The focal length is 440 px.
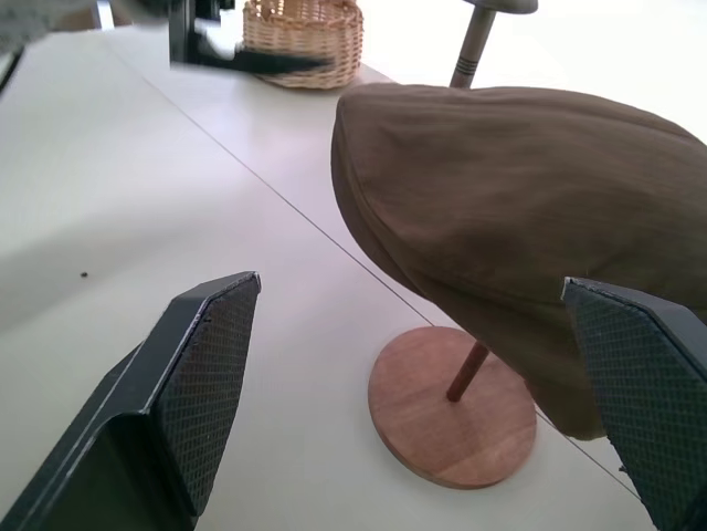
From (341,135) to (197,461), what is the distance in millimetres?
169

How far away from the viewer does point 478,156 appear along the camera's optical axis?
0.19m

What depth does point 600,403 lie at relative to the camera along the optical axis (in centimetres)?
9.0

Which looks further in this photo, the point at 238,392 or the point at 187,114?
the point at 187,114

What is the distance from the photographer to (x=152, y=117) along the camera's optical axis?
61.2 centimetres

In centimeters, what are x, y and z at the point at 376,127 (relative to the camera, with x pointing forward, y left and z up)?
(20.5, -1.3, 6.4)

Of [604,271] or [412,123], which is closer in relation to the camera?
[604,271]

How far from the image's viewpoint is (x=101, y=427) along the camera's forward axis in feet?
0.18

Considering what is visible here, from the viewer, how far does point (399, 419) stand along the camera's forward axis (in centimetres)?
34.0

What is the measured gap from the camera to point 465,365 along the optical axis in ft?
1.11

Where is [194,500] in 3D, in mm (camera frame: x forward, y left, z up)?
(68, 24, -37)

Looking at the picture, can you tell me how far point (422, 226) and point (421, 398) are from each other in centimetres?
22.1

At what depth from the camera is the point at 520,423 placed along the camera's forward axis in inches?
14.02

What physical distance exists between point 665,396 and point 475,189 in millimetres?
120

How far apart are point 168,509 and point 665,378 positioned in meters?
0.08

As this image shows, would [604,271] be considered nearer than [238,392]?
No

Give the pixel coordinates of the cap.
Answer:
(530,211)

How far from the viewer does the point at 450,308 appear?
0.18m
